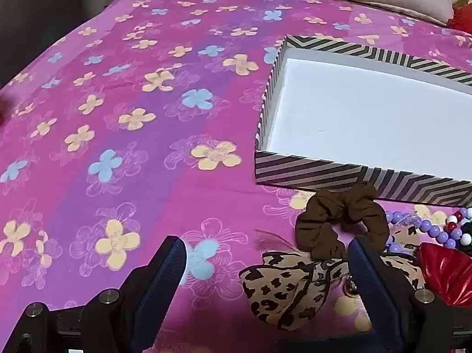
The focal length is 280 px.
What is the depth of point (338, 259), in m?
0.165
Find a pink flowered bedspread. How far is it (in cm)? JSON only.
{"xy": [123, 142], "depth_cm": 25.9}
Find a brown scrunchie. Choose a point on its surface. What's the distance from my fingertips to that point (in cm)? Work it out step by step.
Where the fingertips would meet: pixel (266, 240), depth ≈ 13.1 cm
Brown scrunchie: pixel (353, 205), depth ≈ 16.5 cm
Ahead = object depth - fingertip depth = 16.5 - 13.1 = 3.4 cm
Right of the fingertips ≈ 5.3 cm
Down from the fingertips ≈ -1.1 cm
Straight-line distance = √(ahead² + right² + down²) = √(3.4² + 5.3² + (-1.1)²) = 6.4 cm
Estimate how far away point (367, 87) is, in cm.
32.6
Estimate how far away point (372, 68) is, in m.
0.352
